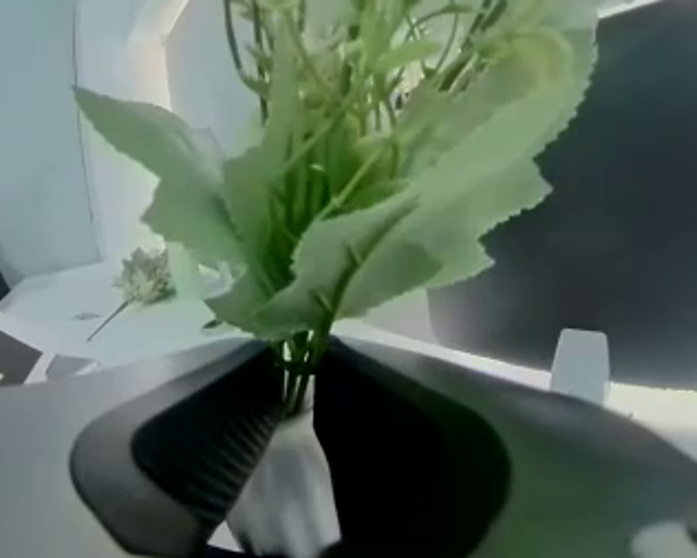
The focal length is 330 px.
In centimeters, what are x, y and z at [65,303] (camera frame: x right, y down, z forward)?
(-67.5, 10.4, 66.2)

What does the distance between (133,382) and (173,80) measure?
152.1cm

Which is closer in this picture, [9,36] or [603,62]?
[603,62]

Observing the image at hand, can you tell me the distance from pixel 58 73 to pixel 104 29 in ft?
0.988

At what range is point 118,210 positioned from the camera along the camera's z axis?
120.4cm

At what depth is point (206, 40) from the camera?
80.8cm

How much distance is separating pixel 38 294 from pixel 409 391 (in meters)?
1.130

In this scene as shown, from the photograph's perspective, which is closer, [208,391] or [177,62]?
[208,391]

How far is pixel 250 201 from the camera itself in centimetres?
8.9

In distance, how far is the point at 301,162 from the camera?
0.282ft

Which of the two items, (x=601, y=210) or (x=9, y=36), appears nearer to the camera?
(x=601, y=210)

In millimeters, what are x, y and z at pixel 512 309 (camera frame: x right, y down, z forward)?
(124, 28, 253)

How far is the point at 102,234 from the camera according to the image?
1187mm

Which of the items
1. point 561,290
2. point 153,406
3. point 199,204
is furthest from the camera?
point 561,290

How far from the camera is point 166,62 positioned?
3.722 feet

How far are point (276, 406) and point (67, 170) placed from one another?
155.4 centimetres

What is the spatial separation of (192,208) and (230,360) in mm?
45

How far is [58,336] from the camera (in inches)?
18.75

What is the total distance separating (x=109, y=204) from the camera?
3.858ft

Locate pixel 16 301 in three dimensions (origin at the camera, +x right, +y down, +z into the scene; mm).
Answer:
(-921, 136, 703)

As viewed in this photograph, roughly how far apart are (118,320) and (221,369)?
59.5 centimetres

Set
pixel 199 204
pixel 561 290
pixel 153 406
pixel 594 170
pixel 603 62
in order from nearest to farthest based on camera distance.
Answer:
1. pixel 153 406
2. pixel 199 204
3. pixel 603 62
4. pixel 594 170
5. pixel 561 290

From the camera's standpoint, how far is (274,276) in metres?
0.099
